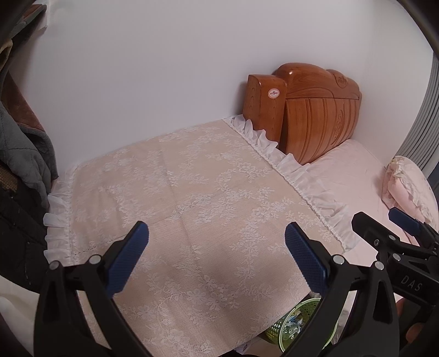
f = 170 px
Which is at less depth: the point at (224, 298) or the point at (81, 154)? The point at (224, 298).
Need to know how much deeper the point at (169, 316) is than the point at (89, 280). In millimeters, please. 159 mm.
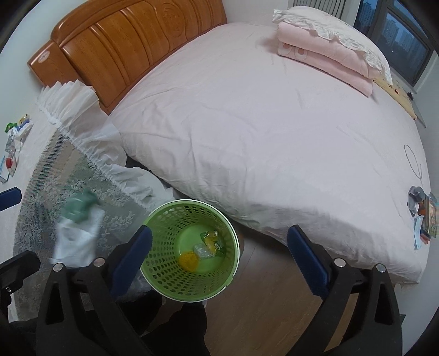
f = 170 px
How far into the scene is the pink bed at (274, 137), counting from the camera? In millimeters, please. 514 mm.
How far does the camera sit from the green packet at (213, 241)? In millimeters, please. 615 mm.
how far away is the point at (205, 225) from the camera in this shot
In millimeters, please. 622 mm.
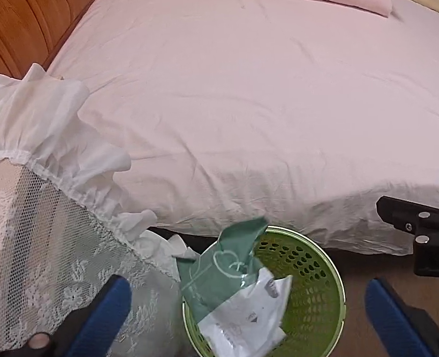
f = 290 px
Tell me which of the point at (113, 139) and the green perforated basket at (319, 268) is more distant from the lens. The point at (113, 139).
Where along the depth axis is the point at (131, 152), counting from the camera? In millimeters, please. 576 mm.
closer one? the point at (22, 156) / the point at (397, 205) The point at (397, 205).
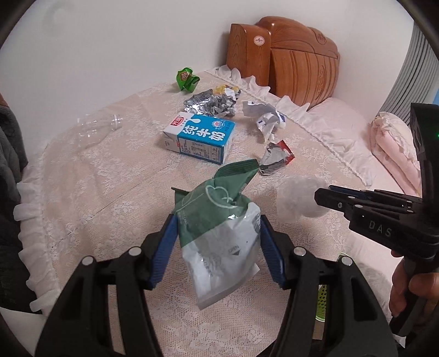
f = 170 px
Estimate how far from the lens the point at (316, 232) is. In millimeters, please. 211 mm.
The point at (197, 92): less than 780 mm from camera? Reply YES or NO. YES.
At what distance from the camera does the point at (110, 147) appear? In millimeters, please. 280 mm.
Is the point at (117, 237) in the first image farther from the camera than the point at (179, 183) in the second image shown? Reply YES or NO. NO.
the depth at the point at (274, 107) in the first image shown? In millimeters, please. 550 mm.
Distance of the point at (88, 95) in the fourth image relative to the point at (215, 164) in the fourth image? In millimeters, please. 382 mm.
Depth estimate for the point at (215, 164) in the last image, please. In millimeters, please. 271 mm.
